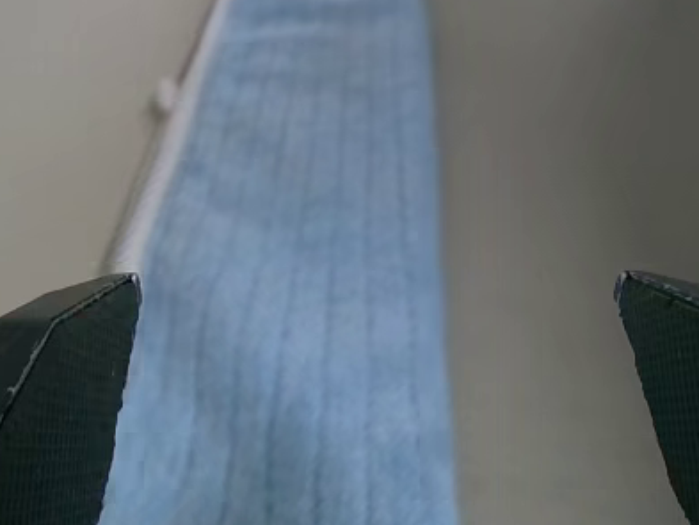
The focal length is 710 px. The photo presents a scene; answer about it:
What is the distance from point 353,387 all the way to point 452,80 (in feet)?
0.60

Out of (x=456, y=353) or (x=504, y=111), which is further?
(x=504, y=111)

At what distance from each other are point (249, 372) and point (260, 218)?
6.3 centimetres

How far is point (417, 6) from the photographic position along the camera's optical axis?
1.224ft

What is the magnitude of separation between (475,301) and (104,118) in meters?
0.17

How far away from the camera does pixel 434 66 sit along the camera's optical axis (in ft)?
1.09

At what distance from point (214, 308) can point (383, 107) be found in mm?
137

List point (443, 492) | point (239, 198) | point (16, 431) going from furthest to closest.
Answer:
point (239, 198), point (443, 492), point (16, 431)

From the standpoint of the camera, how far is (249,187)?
0.822 ft

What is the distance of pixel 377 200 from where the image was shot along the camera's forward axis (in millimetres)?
254

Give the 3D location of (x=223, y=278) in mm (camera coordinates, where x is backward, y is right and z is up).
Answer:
(-210, -38, -5)

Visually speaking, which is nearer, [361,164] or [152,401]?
[152,401]

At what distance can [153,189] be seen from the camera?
0.809ft

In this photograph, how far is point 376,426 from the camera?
18.5 cm

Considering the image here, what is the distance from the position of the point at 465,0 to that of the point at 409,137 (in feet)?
0.49

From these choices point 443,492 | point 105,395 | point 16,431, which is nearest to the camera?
point 16,431

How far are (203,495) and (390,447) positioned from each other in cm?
4.8

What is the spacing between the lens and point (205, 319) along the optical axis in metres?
0.20

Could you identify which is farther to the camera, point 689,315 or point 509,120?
point 509,120

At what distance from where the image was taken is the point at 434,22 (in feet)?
1.20

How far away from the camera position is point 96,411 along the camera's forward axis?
0.09m

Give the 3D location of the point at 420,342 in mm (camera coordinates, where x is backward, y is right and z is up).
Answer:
(-210, 21, -24)

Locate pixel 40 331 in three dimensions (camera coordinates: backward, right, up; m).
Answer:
(-0.071, -0.032, -0.007)
